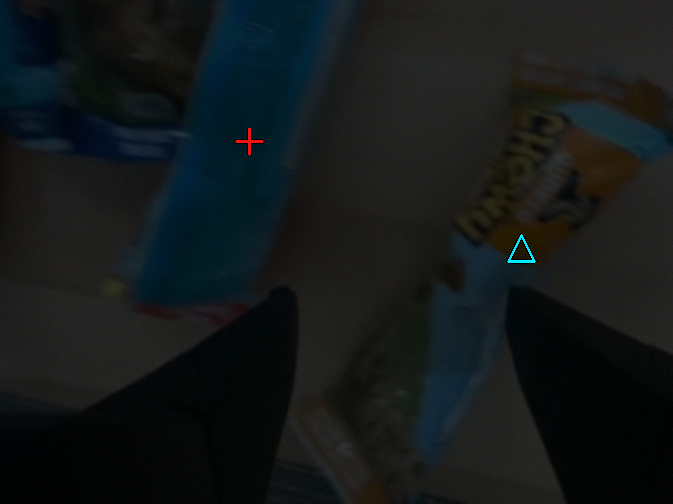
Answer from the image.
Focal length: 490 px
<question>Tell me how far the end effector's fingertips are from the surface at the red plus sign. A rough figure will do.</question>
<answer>2 inches</answer>
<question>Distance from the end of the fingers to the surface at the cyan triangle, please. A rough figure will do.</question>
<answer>1 inch</answer>
